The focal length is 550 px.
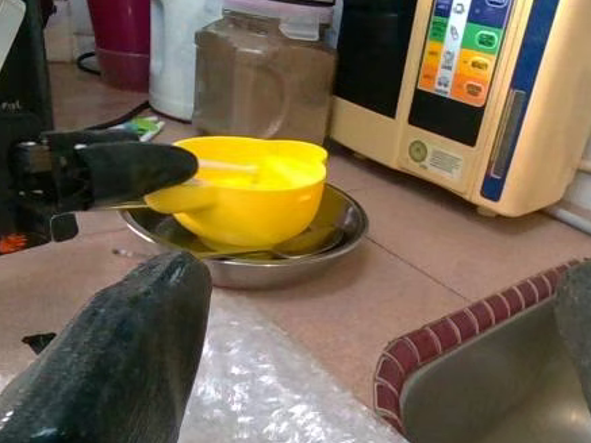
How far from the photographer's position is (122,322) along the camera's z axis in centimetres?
7.2

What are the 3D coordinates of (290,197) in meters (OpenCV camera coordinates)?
(-0.003, -0.014, 0.328)

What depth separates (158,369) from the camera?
7.5 centimetres

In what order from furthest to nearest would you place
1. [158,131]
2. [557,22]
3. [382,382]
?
[158,131], [557,22], [382,382]

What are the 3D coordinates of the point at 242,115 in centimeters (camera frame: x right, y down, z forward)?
(-4.8, -9.6, 50.3)

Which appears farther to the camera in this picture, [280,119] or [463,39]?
[280,119]

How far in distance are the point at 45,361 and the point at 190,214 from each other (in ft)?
0.855

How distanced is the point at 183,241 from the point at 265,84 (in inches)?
8.28

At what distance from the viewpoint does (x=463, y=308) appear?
0.341 metres

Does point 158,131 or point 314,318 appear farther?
point 158,131

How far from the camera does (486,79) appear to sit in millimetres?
418

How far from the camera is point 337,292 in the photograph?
1.109 ft

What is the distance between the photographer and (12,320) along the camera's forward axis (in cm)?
28.0

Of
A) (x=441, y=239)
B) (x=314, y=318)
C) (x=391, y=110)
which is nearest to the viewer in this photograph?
(x=314, y=318)

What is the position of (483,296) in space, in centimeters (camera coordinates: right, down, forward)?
(12.7, 5.1, 35.8)

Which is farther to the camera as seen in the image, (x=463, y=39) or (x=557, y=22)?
(x=463, y=39)

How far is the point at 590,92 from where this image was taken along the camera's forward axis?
16.85 inches

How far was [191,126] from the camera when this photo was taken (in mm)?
615

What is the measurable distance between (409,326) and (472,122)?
200 mm

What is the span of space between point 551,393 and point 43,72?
490 mm

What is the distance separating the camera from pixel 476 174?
0.439 m

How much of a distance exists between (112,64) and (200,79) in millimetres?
205
